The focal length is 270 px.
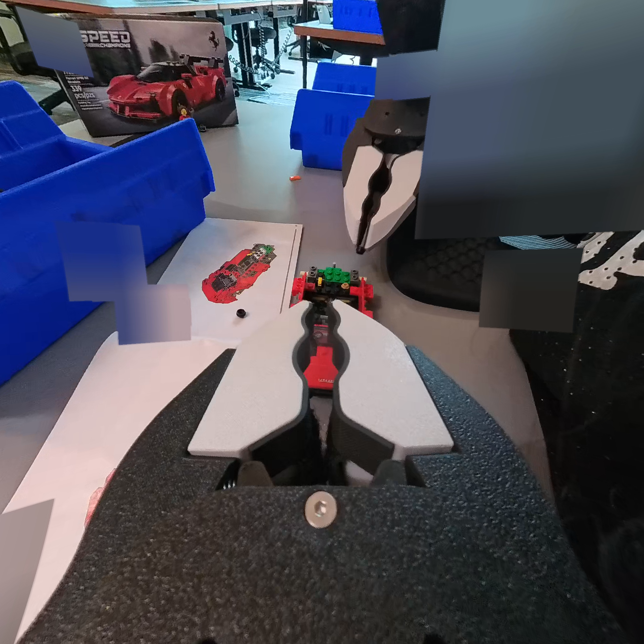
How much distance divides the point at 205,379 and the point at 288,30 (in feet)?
20.392

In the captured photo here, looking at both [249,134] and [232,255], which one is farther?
[249,134]

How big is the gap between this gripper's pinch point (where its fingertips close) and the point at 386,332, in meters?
0.050

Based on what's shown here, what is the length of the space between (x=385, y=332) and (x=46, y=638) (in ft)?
0.329

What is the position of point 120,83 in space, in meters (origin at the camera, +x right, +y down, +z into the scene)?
(-0.330, -0.391, 0.443)

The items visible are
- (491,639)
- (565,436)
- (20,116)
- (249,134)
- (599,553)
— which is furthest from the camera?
(249,134)

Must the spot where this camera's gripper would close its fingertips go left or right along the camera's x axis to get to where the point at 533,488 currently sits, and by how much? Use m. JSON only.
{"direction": "right", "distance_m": 0.044}

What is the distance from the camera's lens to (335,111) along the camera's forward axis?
376 millimetres

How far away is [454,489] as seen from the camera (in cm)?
5.6

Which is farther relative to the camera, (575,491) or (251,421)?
(575,491)

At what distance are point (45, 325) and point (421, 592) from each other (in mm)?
266

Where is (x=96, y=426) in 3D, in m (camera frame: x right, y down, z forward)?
(-0.139, 0.064, 0.167)

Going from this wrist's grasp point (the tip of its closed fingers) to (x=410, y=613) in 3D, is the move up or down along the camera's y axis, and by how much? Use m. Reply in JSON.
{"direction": "down", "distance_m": 0.050}

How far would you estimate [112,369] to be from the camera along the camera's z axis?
0.189 m

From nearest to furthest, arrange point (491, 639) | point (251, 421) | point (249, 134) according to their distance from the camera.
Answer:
point (491, 639), point (251, 421), point (249, 134)

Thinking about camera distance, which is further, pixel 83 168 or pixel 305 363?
pixel 83 168

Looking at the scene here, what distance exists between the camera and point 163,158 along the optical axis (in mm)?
237

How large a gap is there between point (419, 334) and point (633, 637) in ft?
0.602

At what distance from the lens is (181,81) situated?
473 mm

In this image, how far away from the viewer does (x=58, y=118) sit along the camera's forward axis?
2352 millimetres

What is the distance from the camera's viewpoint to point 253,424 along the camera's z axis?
7.0cm

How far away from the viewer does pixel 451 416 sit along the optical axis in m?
0.071

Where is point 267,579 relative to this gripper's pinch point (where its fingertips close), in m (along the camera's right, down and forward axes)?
(-0.008, 0.048, -0.102)

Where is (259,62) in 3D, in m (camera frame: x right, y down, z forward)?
(-0.825, -3.442, 3.584)

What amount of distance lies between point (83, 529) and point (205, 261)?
0.716 ft

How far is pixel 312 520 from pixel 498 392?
0.204m

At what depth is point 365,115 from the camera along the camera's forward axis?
242mm
